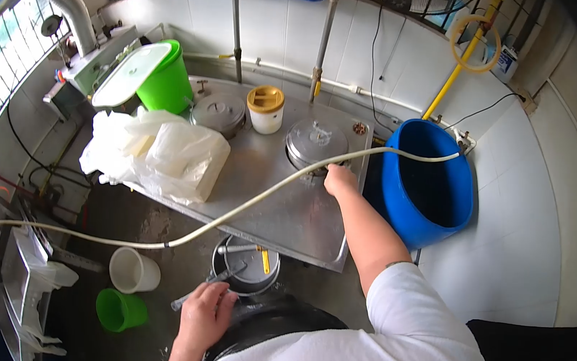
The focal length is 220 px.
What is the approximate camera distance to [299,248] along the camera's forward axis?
2.357 feet

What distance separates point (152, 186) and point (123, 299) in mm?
1040

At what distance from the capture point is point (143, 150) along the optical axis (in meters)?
0.74

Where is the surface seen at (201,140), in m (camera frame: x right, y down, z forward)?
(-0.306, -0.145, 0.737)

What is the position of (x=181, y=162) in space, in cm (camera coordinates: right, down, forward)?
(-36.8, -6.7, 70.7)

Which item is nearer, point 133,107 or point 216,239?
point 133,107

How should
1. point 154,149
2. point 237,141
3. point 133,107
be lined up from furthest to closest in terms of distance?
point 133,107 → point 237,141 → point 154,149

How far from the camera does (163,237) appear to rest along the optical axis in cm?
147.5

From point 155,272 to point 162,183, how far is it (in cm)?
99.3

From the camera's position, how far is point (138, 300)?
109.3cm

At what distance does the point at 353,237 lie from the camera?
0.44 m

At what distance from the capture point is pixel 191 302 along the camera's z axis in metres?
0.31

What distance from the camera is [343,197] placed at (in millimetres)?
551

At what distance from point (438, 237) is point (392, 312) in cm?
81.9

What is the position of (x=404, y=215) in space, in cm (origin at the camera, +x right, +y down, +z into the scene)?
(45.8, 13.2, 78.8)

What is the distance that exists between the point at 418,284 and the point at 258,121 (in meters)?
0.74

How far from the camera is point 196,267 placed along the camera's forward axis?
142.8 centimetres

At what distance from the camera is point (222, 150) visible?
79.9 cm

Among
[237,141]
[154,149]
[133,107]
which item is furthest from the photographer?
[133,107]

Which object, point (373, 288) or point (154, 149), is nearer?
point (373, 288)

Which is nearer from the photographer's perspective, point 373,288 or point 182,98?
point 373,288

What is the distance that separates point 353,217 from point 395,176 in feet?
1.44

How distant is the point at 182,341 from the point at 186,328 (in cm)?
2.8
